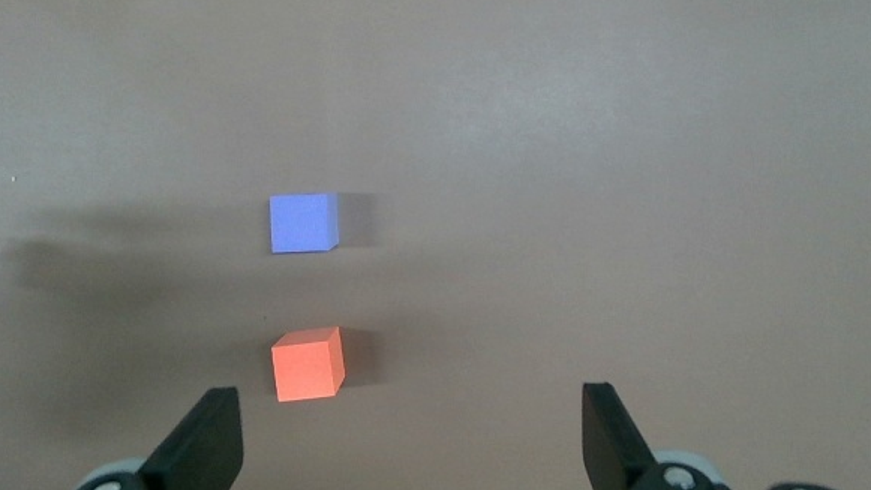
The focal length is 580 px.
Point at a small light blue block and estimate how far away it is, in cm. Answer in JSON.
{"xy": [302, 218], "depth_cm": 61.0}
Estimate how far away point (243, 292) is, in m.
0.675
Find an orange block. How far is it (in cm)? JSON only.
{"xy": [308, 357], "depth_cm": 61.8}
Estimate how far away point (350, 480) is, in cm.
68.3
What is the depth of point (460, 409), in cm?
67.7
